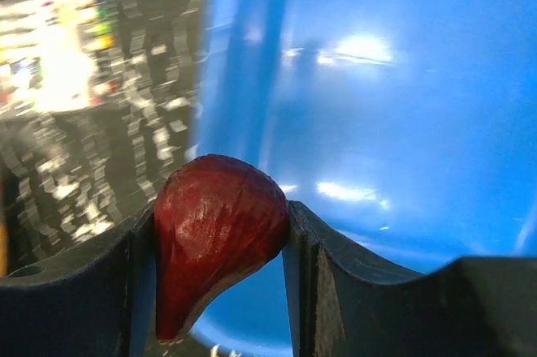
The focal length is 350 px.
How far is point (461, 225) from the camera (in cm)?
31.1
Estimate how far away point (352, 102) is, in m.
0.293
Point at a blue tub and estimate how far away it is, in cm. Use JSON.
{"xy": [394, 77], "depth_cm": 28.3}
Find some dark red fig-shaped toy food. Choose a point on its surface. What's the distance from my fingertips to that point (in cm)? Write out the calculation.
Where the fingertips would meet: pixel (223, 206), depth ~ 14.9 cm
Dark red fig-shaped toy food: pixel (220, 204), depth ~ 11.3 cm
Forward = object depth - fingertip depth = 11.3 - 14.9 = -3.6 cm
Right of the fingertips ~ 0.1 cm
Down from the fingertips ~ -0.5 cm
Straight-line distance = sqrt(forward**2 + right**2 + down**2) = sqrt((-3.6)**2 + 0.1**2 + (-0.5)**2) = 3.6 cm
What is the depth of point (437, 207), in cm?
30.9
